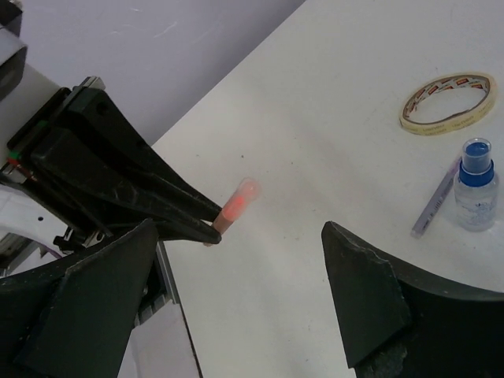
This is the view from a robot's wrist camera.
Determine if the end effector, advanced 4 cm along its pointing direction, would still be short of the pen @ [237, 203].
No
aim check on the pen @ [237, 203], tolerance 3.1 cm
Yes
